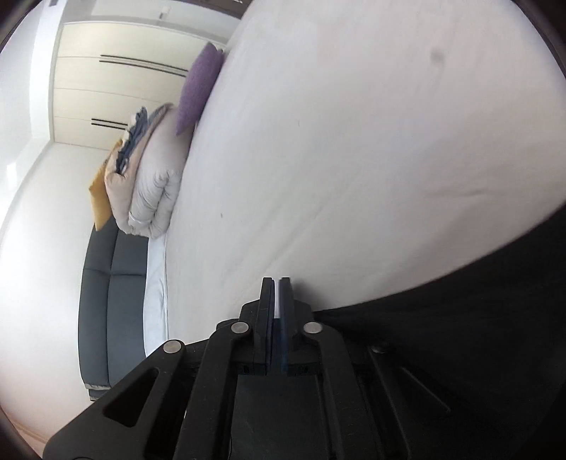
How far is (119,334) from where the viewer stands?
93.6 cm

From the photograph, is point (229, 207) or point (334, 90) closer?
point (334, 90)

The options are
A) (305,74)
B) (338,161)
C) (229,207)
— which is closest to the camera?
(338,161)

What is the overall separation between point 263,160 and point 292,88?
5.9 cm

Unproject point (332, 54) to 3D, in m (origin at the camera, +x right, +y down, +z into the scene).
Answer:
(0.033, -0.109, 0.096)

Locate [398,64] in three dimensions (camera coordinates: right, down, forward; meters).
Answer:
(0.050, -0.071, 0.061)

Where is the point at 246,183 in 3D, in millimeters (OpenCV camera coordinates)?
(-27, -43, 181)

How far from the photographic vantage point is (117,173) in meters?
0.59

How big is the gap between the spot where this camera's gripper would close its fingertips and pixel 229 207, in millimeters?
115

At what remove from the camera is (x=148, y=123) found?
0.65 m

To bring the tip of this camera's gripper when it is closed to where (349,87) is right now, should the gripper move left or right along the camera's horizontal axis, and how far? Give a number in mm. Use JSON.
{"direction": "right", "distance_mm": 33}

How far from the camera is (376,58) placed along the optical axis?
0.07 meters

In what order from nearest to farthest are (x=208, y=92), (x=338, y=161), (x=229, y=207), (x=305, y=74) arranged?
1. (x=338, y=161)
2. (x=305, y=74)
3. (x=229, y=207)
4. (x=208, y=92)

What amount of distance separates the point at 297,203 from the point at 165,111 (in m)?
0.89

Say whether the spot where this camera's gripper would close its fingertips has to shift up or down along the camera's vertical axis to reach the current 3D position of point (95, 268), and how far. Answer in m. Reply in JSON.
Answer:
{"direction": "down", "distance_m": 0.183}

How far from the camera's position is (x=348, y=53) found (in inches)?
3.33

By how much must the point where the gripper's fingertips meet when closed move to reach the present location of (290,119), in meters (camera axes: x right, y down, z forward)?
(0.007, -0.112, 0.001)

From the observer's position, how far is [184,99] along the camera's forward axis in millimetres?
558

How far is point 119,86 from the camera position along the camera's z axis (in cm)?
111.0

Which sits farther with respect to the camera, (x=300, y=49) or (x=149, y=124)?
(x=149, y=124)

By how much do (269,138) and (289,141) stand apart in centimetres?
3.0

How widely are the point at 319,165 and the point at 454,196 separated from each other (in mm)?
66

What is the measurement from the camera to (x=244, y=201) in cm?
17.8

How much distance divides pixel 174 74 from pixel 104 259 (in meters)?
1.42

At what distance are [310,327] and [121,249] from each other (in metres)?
1.55

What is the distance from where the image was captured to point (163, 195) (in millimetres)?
691

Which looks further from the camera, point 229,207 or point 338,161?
point 229,207
